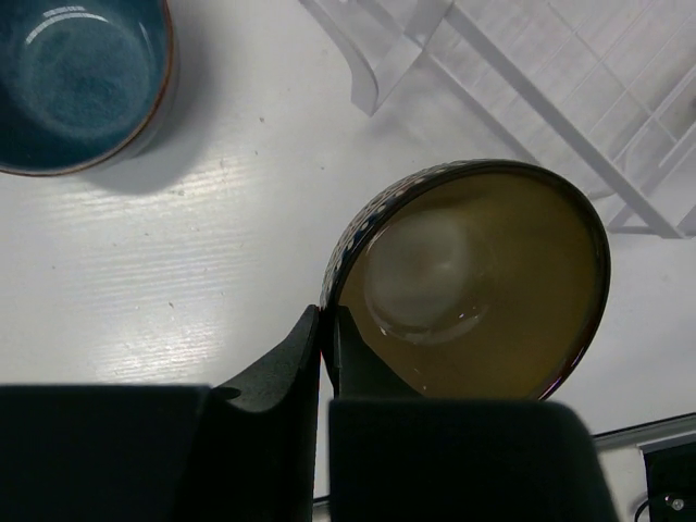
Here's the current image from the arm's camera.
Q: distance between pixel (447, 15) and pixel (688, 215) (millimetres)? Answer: 276 millimetres
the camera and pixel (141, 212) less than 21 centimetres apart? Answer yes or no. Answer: No
